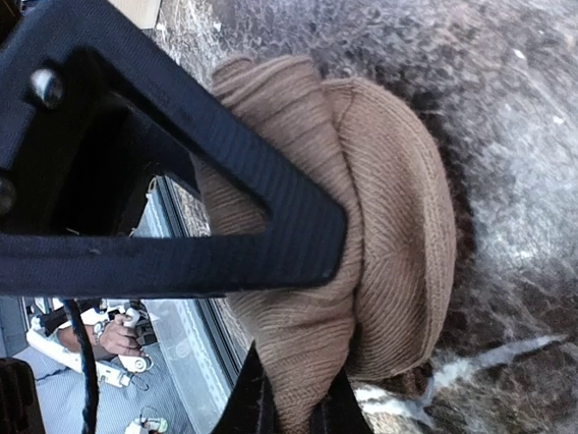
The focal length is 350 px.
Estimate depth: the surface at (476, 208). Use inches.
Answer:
2.2 in.
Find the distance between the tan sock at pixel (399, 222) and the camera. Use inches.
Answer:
2.6 in.
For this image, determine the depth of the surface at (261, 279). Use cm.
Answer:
6.1 cm.
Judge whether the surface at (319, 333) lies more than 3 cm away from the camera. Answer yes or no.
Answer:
Yes.
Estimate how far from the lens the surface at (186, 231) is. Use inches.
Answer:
9.0 in.
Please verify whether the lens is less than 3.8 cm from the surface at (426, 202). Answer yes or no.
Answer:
No.
